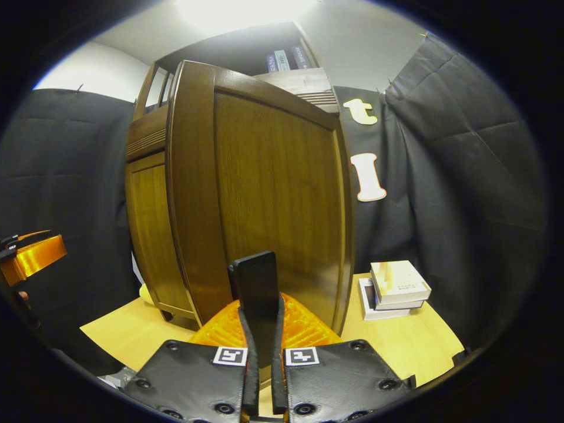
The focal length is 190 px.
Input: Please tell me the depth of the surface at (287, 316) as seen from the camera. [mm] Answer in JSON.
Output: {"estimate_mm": 104}
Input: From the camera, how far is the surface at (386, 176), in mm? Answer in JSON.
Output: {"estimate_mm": 974}
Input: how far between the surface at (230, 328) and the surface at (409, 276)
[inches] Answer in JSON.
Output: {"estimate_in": 25.3}
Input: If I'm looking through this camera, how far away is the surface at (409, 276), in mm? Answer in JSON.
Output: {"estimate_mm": 497}
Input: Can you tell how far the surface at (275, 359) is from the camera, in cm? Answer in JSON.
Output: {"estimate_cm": 5.9}
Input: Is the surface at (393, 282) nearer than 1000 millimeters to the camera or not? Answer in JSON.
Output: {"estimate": true}
